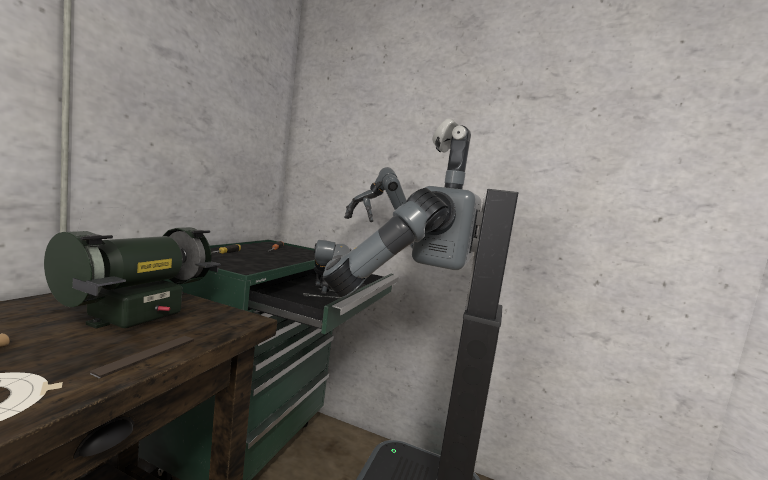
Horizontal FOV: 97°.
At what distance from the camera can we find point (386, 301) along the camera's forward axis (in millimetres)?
1788

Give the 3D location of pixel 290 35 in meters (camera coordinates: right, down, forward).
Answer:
(-0.498, -1.089, 1.802)

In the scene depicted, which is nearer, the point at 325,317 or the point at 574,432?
the point at 325,317

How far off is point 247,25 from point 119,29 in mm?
594

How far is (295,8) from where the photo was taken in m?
1.80

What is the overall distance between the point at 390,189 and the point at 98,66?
1024mm

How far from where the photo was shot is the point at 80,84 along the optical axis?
3.276ft

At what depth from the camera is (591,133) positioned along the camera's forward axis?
4.647 ft

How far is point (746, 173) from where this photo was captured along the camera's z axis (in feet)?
4.12

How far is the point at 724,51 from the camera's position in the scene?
1253 mm

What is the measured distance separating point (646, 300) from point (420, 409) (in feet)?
3.78

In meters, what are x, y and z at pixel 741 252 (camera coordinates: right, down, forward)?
(1.347, 0.047, 1.275)

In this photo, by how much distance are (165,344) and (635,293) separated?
166.4 centimetres

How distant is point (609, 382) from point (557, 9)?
1.60 m

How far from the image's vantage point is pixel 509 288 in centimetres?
157.1

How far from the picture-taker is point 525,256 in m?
1.54

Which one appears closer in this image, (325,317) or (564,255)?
(325,317)

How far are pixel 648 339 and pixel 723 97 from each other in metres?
0.97

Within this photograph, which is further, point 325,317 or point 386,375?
point 386,375

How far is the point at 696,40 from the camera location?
50.35 inches

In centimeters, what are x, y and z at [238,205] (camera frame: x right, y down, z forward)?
(-71.3, -16.9, 165.7)
